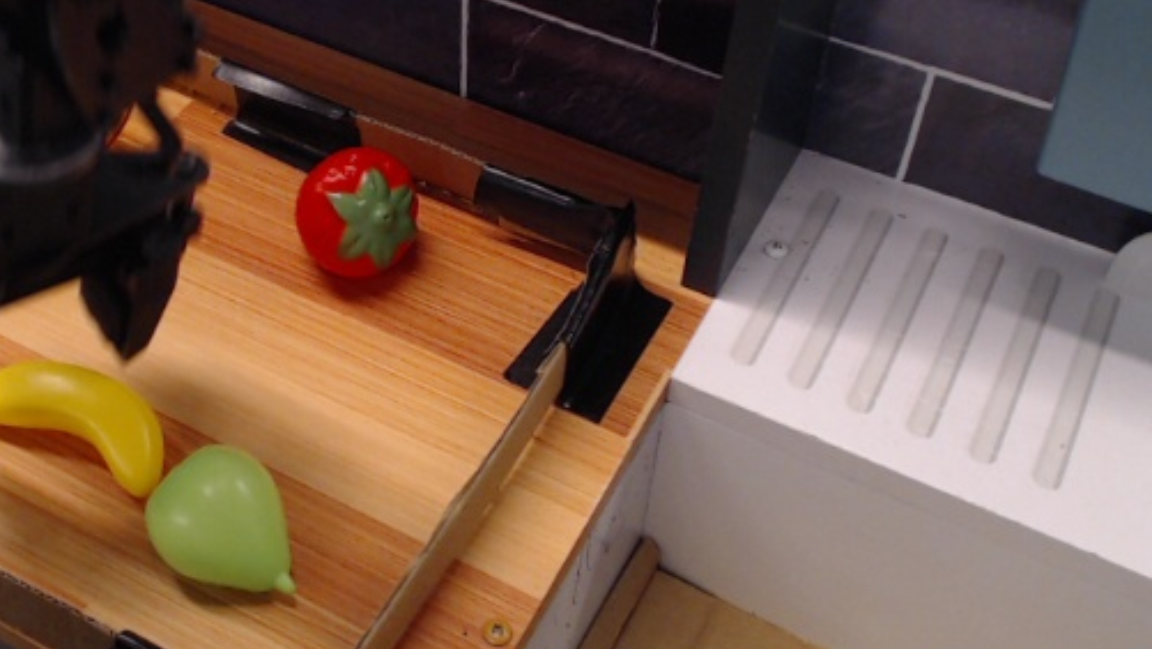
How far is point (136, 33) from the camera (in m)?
0.285
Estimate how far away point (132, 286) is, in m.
0.377
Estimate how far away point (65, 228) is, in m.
0.338
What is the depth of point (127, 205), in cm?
35.6
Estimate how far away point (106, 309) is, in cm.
40.4
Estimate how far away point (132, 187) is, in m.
0.359
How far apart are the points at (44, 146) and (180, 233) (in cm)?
7.6
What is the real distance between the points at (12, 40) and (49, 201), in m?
0.058
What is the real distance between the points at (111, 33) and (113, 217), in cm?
7.2
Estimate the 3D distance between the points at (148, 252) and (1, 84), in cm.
8.9
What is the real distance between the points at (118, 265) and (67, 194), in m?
0.056
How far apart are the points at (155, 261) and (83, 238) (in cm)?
2.7
